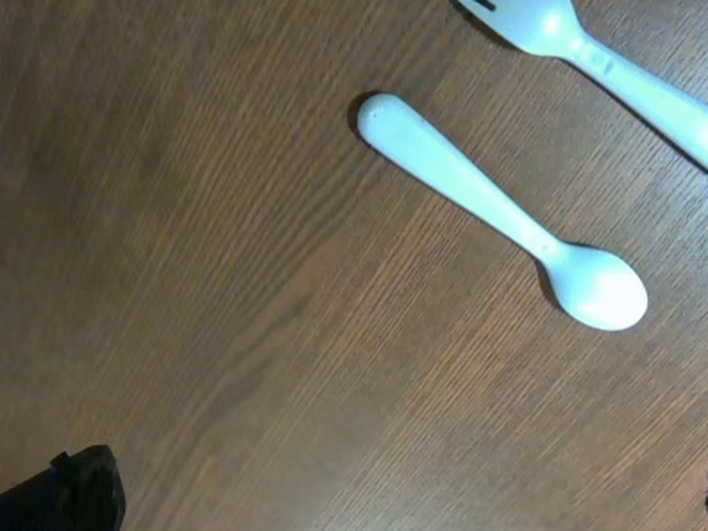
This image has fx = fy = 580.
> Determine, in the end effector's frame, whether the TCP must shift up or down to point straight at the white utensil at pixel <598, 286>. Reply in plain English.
In the gripper's frame, pointing straight at the white utensil at pixel <598, 286> requires the gripper to move down.
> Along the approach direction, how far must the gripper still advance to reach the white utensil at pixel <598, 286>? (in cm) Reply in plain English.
The approach-axis offset between the TCP and the white utensil at pixel <598, 286> is 16.0 cm.
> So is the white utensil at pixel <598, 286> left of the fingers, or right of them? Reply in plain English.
In this image, the white utensil at pixel <598, 286> sits on the gripper's right.
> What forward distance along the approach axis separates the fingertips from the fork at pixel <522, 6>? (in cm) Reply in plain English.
The fork at pixel <522, 6> lies ahead of the gripper tips, along the gripper axis, by 16.7 cm.
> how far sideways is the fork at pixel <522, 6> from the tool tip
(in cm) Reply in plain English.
The lateral move that lines the hand up with the fork at pixel <522, 6> is 4.5 cm to the right.
